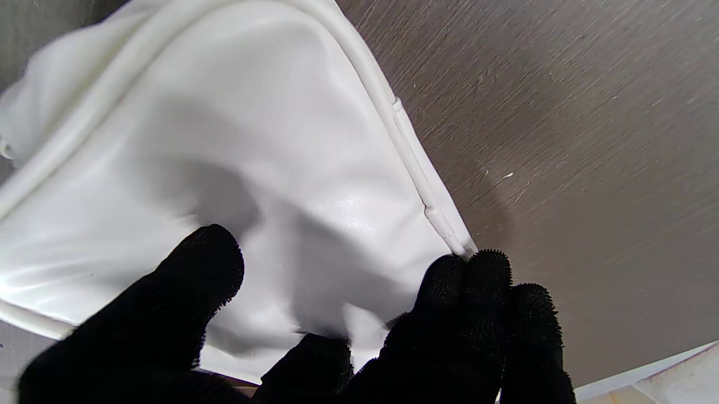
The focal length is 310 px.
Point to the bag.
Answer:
(253, 158)

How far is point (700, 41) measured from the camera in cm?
11.8

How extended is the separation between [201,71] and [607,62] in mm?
153

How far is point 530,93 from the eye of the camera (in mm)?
133

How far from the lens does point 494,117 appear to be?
139 mm

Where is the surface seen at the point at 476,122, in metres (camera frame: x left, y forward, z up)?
(-0.057, 0.140, 0.042)

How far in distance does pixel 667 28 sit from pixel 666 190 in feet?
0.293

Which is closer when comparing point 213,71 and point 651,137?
point 213,71

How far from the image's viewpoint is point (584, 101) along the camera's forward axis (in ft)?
0.442

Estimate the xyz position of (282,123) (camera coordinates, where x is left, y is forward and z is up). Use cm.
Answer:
(2.0, 9.2, 2.7)

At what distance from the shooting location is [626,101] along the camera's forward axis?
0.134 metres

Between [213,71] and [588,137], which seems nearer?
[213,71]

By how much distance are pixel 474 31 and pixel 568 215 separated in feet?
0.392

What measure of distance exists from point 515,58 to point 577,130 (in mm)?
50

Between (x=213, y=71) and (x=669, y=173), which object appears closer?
(x=213, y=71)

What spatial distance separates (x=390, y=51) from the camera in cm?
12.2

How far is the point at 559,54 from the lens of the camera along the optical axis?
0.401 feet

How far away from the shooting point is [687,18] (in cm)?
11.3
